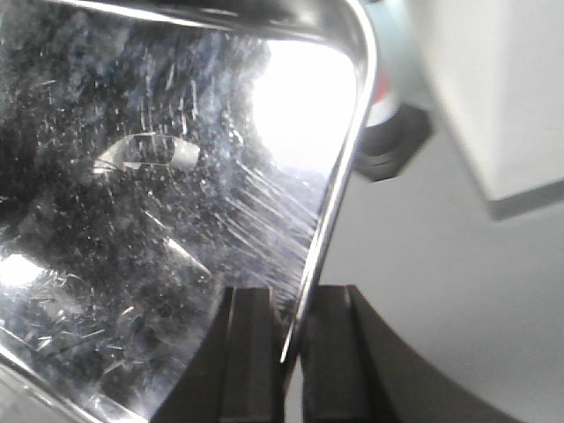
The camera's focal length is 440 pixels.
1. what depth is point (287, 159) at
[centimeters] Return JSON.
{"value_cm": 14}
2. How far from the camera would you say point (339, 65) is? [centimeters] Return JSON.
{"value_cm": 15}
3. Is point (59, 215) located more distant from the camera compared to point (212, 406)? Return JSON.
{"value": true}
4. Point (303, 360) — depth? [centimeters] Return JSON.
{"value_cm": 10}
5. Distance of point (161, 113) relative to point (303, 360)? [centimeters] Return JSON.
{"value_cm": 11}
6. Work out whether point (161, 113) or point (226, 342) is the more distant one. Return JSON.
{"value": "point (161, 113)"}
